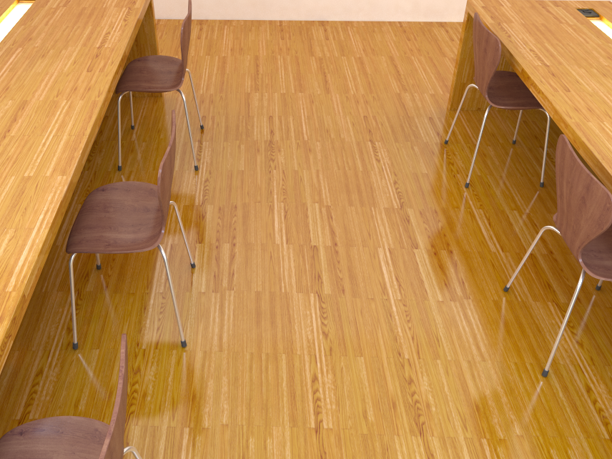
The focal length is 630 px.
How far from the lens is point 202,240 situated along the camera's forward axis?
8.52ft

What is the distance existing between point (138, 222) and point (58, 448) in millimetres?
846

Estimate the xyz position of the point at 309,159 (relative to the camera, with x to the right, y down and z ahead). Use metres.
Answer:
(0.02, -0.35, 3.14)

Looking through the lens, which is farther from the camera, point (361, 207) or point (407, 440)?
point (361, 207)

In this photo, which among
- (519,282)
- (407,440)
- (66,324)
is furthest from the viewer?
(519,282)

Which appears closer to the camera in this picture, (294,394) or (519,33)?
(294,394)

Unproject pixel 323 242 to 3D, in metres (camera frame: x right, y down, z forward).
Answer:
(0.07, 0.05, 2.62)

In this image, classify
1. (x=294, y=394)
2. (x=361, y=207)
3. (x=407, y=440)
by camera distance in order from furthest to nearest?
(x=361, y=207), (x=294, y=394), (x=407, y=440)

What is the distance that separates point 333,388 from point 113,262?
1028 millimetres

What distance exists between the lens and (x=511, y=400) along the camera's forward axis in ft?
6.58

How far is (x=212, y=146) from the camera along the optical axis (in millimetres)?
3208

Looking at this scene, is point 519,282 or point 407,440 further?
point 519,282

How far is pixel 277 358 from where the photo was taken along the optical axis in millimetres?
2110

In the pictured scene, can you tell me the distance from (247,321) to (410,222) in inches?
35.4

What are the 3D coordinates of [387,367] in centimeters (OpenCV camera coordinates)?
(27, 46, 210)

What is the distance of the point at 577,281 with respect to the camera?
248 cm

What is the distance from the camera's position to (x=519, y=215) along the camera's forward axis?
9.24ft

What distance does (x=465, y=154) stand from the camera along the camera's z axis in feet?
10.6

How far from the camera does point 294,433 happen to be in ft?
6.17

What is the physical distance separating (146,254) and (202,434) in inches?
34.9

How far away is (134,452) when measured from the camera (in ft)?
4.74

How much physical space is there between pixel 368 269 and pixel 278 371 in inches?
24.4

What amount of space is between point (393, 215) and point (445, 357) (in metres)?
0.81
